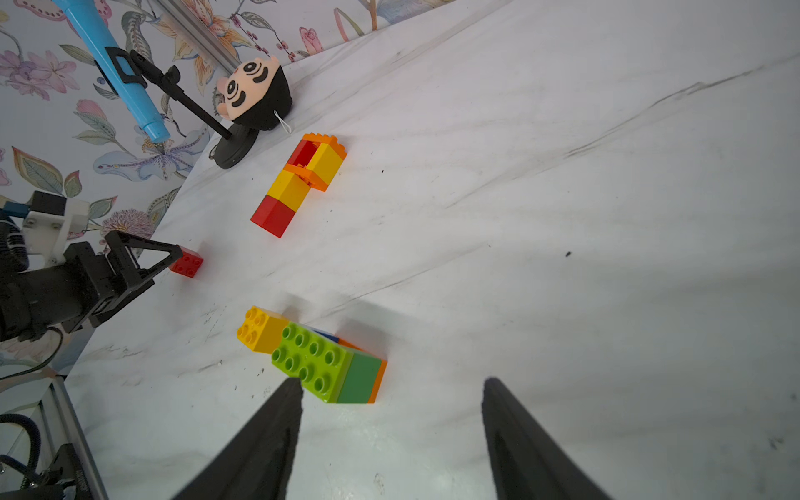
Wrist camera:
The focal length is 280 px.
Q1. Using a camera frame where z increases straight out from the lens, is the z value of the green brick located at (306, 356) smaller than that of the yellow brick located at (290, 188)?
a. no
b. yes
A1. b

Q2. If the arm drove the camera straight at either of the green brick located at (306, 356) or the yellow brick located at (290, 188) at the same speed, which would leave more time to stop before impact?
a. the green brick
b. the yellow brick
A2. b

